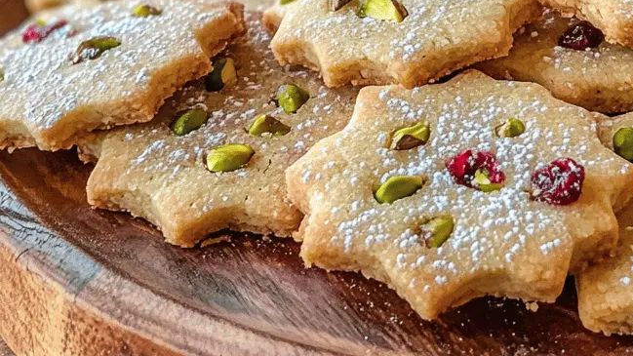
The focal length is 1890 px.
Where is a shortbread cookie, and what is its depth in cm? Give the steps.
Pixel: (461, 191)
Endpoints: (291, 196), (632, 189)
Size in the image = √((632 - 291)² + (196 - 189)²) = 341 px
Real size ≈ 6.5 cm
Depth = focal length × real size / size in the image = 1890 × 6.5 / 341 = 36.0 cm
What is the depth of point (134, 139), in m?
0.39
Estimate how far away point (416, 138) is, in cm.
36.9
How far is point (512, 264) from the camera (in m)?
0.35
